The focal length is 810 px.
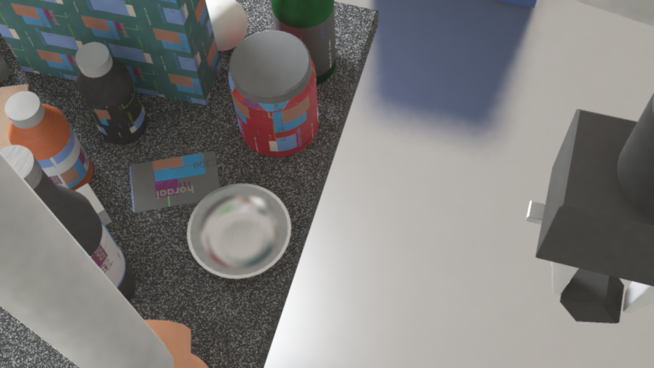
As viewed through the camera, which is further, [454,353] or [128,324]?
[454,353]

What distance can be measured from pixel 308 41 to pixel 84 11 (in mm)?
209

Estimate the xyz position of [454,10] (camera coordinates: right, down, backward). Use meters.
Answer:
(0.318, -0.432, -2.033)

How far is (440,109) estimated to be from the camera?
1898 millimetres

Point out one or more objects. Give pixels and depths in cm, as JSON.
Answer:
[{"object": "card", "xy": [173, 181], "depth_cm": 80.1}, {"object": "bottle", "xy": [110, 95], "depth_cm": 75.1}, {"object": "ball", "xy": [227, 23], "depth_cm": 83.0}, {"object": "bowl", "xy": [239, 231], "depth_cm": 77.0}]

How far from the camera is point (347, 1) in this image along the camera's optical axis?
2.056 metres

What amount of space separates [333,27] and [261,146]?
0.136m

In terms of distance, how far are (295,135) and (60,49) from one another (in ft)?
0.835

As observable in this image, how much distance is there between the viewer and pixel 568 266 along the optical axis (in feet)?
1.549

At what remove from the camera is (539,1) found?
6.693 ft

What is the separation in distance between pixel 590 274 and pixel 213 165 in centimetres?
41.1

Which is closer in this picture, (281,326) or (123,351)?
(123,351)

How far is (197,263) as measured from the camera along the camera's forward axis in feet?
2.495

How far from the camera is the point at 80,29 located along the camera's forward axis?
2.536 ft

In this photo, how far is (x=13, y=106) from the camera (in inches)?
27.55

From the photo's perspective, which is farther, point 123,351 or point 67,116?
point 67,116

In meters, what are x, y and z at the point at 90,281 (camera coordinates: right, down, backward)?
(-0.124, 0.051, -0.428)

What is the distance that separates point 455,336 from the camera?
1643 millimetres
